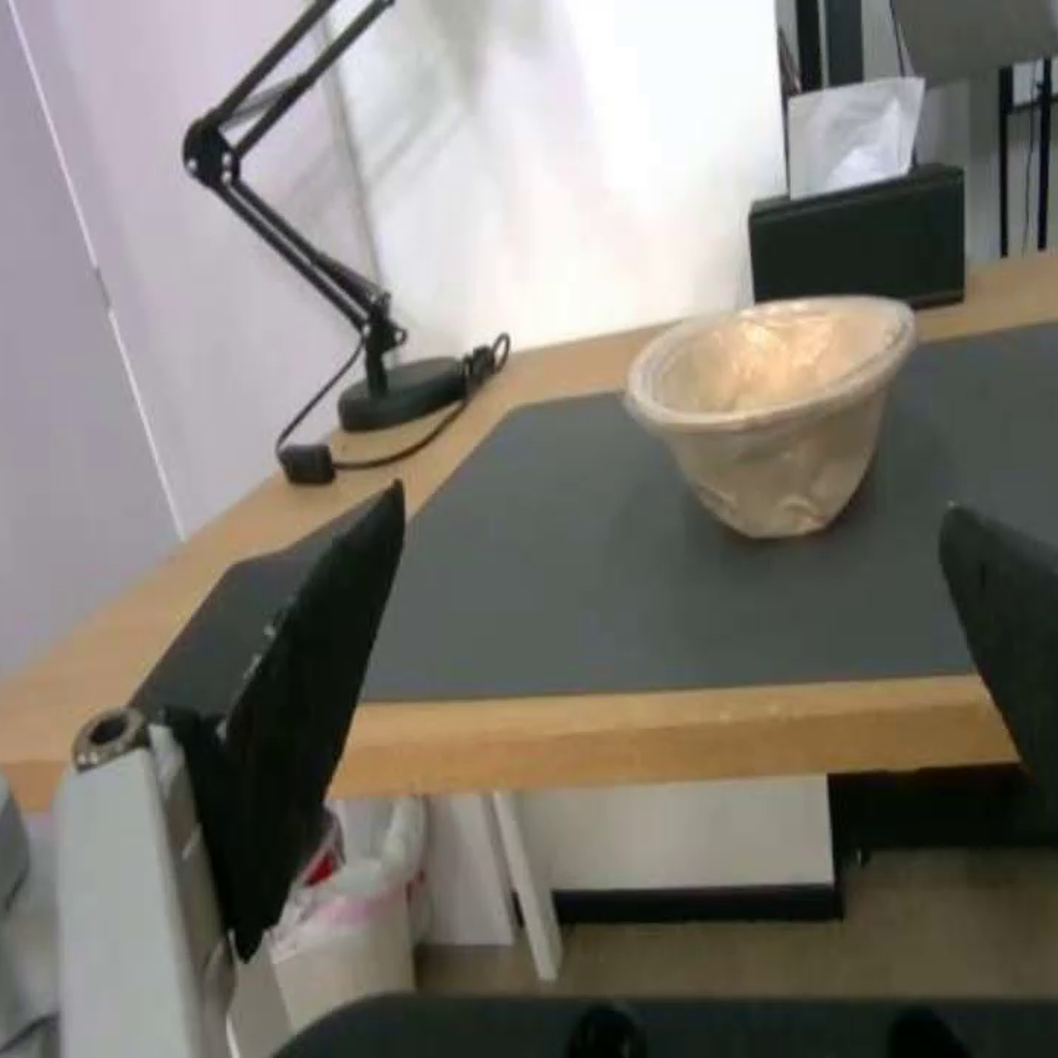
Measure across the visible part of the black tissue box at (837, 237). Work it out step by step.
Real size ≈ 19.6 cm
Endpoints: (750, 240), (964, 234)
Size in pixels = √((964 - 750)² + (240 - 234)²) = 214 px
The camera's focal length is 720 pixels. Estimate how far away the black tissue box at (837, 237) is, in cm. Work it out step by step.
Depth = focal length · real size / size in pixels = 720 · 19.6 / 214 = 65.9 cm
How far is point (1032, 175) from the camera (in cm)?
248.2
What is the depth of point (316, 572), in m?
0.098
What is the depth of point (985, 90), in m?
2.450
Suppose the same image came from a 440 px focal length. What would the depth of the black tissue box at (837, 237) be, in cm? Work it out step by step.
Depth = focal length · real size / size in pixels = 440 · 19.6 / 214 = 40.3 cm
